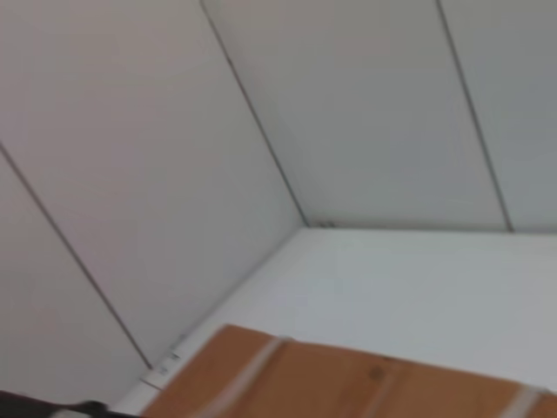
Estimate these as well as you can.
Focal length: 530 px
**in the picture how much farther away the spot at pixel (x=246, y=146) is than the spot at pixel (x=394, y=138)
Report lengths in inches.**
About 7.8 inches further away.

